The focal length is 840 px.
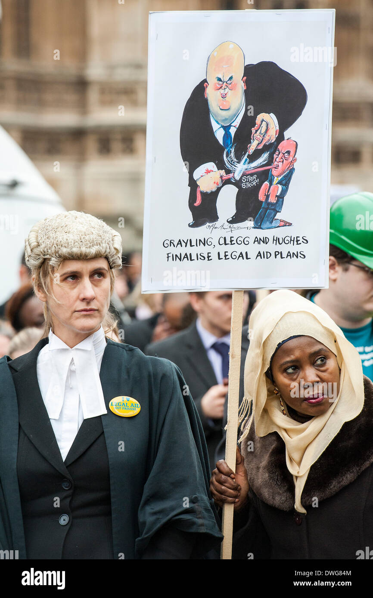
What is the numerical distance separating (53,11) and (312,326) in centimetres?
1927

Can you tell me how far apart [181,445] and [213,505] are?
267mm

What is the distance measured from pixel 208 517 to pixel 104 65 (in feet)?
60.6

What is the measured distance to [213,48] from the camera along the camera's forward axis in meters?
2.77

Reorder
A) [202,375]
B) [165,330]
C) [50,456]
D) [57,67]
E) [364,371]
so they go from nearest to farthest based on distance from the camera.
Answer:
1. [50,456]
2. [364,371]
3. [202,375]
4. [165,330]
5. [57,67]

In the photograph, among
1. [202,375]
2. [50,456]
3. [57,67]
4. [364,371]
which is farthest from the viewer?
[57,67]

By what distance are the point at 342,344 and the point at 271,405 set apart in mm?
309

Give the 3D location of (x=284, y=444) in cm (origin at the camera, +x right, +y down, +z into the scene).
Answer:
(31, 47, 270)

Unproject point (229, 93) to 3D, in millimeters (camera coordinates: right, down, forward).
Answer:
(143, -687, 2789)

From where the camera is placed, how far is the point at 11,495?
7.70 ft

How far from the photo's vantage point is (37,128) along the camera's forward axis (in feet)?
64.9

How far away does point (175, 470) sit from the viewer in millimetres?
2453

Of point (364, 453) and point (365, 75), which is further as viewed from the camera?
point (365, 75)

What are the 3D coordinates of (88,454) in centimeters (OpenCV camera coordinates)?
(-28, 45, 240)

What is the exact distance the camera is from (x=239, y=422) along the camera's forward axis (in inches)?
111

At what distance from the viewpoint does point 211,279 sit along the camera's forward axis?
2.76m

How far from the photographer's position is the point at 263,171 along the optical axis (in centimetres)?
276

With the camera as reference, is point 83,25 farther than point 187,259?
Yes

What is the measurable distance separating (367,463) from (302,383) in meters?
0.31

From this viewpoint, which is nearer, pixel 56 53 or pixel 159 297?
pixel 56 53

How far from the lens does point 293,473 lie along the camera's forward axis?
8.55 feet

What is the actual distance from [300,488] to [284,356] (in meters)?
0.41

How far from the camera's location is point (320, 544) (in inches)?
101
